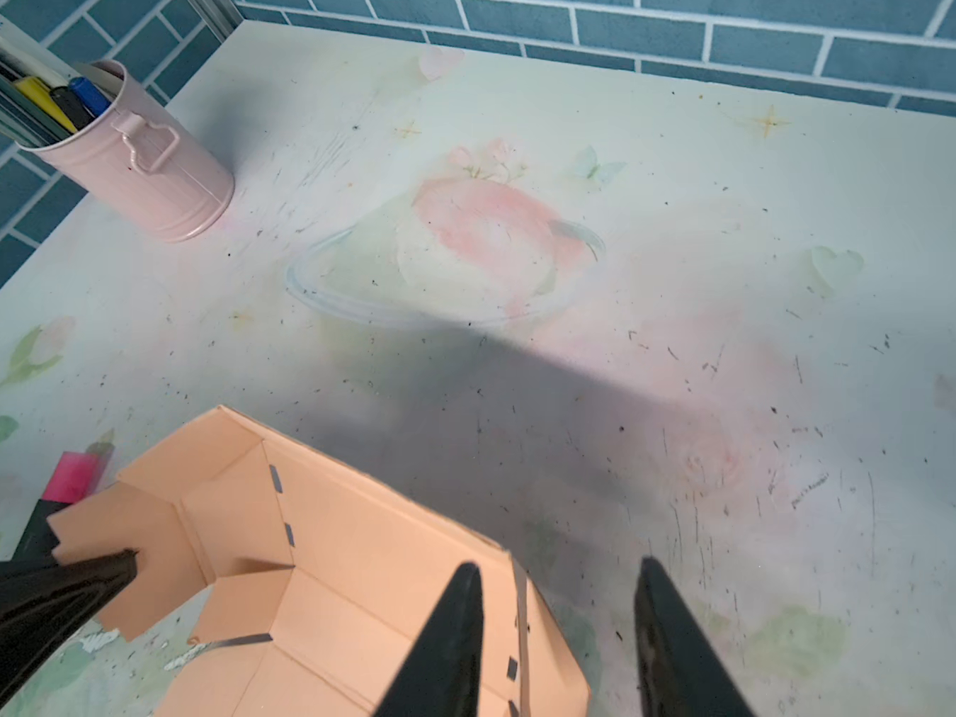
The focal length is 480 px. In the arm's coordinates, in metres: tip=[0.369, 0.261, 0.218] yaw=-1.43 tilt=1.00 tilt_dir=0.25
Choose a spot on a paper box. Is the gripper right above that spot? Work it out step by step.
Paper box: at (230, 488)
Spot straight below the gripper: (612, 599)
Error right in the image: about -0.177 m
Error up in the image: about 0.042 m
Image right, in the arm's axes = (cos(yaw), sin(yaw)) = (cos(-1.43), sin(-1.43)) = (0.140, -0.990)
Image up, in the arm's axes = (-sin(yaw), cos(yaw)) = (0.990, 0.140)
Move = error right * image right + error up * image up = -0.177 * (0.140, -0.990) + 0.042 * (0.990, 0.140) = (0.017, 0.181) m
Goal = tip + move = (0.369, 0.261) + (0.017, 0.181) = (0.386, 0.442) m
Length of the move = sqrt(0.017^2 + 0.181^2) = 0.182 m
Lined up (within 0.02 m)? 0.182 >= 0.02, so no
